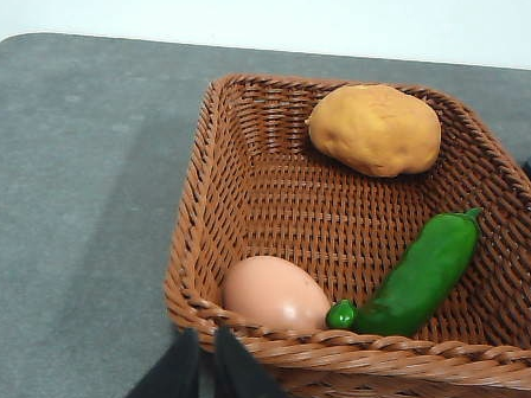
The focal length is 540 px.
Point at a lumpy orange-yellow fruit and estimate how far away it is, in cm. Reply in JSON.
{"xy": [378, 129], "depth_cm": 37.1}
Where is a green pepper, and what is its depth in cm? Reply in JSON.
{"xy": [436, 260], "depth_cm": 28.1}
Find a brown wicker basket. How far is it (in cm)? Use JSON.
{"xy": [497, 350], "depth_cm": 19.7}
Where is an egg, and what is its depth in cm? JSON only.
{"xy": [267, 289], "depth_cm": 24.3}
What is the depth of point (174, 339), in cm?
27.7
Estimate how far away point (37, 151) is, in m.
0.439
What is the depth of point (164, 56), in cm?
66.9
